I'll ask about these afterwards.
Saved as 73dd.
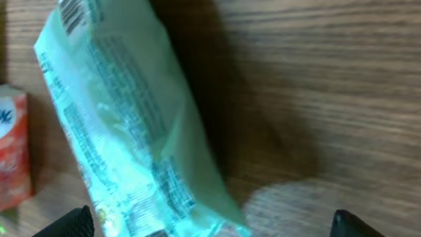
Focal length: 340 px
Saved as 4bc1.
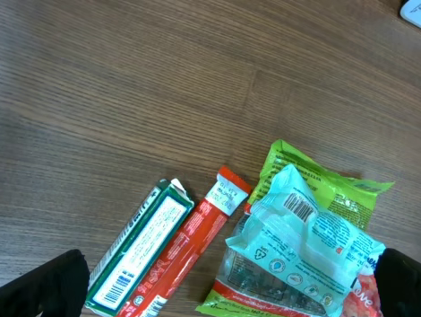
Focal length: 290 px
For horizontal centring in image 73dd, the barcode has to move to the right.
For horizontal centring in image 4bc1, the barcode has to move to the left.
